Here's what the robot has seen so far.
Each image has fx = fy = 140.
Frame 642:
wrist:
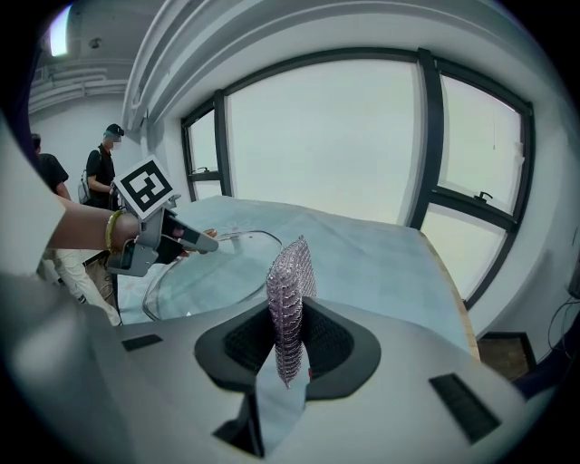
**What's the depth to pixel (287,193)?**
I'd estimate 1130 mm.

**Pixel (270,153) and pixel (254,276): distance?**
That's roughly 1077 mm.

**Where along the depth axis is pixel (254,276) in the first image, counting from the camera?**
It's roughly 279 mm from the lens.

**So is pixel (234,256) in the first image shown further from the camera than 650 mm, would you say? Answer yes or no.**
no

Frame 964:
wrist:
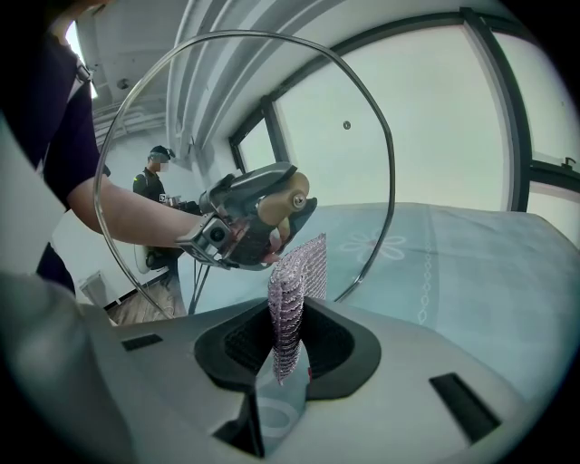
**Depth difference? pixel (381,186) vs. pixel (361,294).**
604 mm.

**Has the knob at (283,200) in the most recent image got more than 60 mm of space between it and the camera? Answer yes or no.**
yes

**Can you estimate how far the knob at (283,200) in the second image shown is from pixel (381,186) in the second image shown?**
Just about 940 mm.

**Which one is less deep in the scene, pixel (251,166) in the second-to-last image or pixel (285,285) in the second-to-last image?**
It looks like pixel (285,285) in the second-to-last image is nearer.

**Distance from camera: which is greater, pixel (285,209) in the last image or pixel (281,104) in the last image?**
Pixel (281,104) in the last image is the more distant one.

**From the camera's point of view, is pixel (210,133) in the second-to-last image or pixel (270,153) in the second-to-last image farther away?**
Pixel (210,133) in the second-to-last image is the farther one.

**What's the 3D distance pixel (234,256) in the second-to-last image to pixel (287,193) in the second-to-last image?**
Around 886 mm.

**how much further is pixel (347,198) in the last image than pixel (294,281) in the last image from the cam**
That's about 931 mm.

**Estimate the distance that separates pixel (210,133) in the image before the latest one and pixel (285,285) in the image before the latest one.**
I get 1876 mm.

